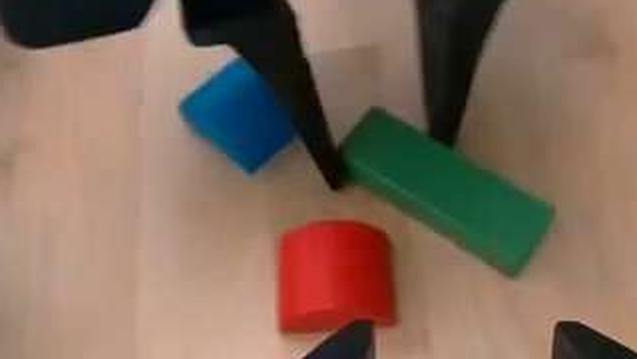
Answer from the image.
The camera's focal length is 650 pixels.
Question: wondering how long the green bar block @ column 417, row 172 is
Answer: 7.3 centimetres

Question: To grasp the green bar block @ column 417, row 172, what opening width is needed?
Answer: 2.5 centimetres

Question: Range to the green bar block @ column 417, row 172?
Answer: 21.7 centimetres

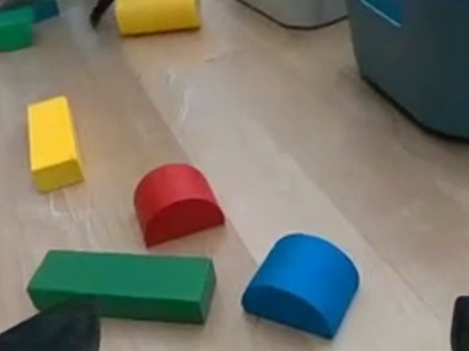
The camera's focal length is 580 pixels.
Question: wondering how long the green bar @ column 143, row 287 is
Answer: 7.6 centimetres

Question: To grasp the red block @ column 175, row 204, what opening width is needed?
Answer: 3.6 centimetres

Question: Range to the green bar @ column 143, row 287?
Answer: 22.5 centimetres

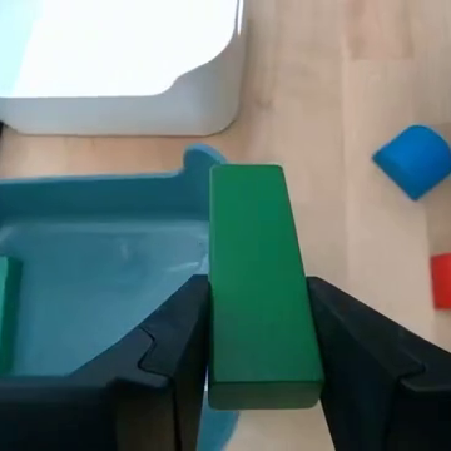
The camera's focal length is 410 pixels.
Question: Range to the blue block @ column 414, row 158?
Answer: 23.2 centimetres

